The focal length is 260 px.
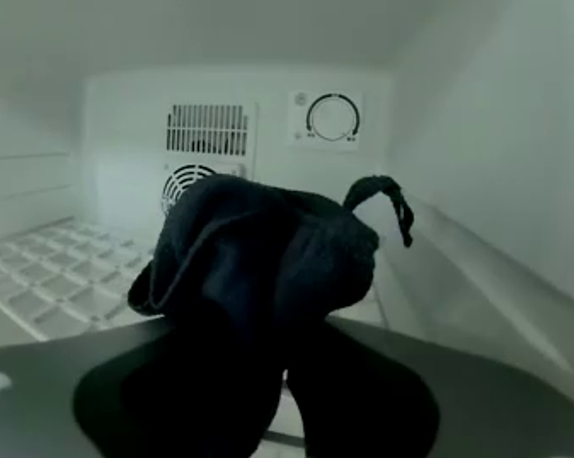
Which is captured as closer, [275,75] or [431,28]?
[431,28]

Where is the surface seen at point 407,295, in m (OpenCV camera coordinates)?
(0.069, 0.039, 0.143)

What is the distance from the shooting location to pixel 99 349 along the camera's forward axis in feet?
0.18

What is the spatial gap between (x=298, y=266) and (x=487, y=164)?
0.240 ft

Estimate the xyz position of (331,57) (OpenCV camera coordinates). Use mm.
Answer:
(37, -130, 169)

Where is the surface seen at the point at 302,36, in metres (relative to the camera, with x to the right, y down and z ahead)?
(0.013, -0.125, 0.140)

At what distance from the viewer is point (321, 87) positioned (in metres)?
0.20

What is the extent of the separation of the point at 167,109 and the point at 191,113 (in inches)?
1.12

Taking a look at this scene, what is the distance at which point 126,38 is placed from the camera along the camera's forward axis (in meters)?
0.14

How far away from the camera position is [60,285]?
0.15m

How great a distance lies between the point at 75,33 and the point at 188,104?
119mm

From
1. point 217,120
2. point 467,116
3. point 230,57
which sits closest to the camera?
point 467,116

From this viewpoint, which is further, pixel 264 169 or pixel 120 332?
pixel 264 169

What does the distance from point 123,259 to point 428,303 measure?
0.23 meters

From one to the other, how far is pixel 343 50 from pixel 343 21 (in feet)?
0.13

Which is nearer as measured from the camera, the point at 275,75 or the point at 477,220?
the point at 477,220

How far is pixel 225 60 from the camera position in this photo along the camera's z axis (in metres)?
0.19

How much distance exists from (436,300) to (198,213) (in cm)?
10.8

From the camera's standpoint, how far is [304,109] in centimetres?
20.5

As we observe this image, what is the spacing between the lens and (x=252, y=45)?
6.22 inches

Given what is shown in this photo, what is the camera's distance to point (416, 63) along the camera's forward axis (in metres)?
0.13

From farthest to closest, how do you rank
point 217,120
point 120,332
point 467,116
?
1. point 217,120
2. point 467,116
3. point 120,332

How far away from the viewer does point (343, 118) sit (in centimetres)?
20.2
